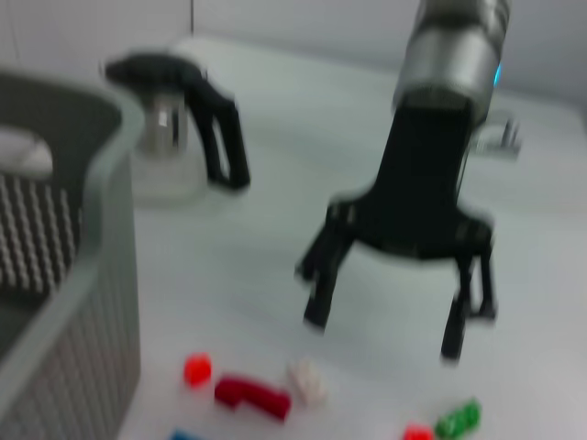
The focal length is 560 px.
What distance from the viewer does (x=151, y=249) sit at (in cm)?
48.0

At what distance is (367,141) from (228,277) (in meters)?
0.29

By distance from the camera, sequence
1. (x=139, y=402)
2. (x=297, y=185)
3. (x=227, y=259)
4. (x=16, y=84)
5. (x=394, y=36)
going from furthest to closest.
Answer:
1. (x=394, y=36)
2. (x=297, y=185)
3. (x=227, y=259)
4. (x=139, y=402)
5. (x=16, y=84)

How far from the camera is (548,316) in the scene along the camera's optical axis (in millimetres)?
459

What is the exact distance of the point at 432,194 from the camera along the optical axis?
1.087 feet

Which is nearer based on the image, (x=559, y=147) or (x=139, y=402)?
(x=139, y=402)

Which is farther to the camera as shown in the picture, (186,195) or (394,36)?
(394,36)

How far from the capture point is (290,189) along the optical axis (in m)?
0.57

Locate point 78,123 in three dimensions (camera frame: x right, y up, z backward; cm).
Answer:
(-10.9, 5.3, -29.4)

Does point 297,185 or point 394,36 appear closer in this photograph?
point 297,185

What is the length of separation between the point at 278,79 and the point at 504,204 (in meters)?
0.36

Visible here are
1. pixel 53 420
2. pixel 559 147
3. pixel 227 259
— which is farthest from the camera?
pixel 559 147

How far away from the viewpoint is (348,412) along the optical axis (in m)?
0.37

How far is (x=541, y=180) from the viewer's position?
0.64 m

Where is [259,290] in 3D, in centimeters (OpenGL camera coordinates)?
(-2.3, -5.4, -45.3)

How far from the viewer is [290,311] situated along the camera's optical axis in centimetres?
43.8

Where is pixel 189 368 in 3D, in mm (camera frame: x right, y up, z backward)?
(-65, -95, -369)

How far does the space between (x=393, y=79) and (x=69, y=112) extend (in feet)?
2.03

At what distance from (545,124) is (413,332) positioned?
1.503ft

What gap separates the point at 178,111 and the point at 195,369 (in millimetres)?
230

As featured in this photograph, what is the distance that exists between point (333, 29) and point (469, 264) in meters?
0.62

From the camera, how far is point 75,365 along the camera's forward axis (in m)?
0.25

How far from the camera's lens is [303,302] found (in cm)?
44.6
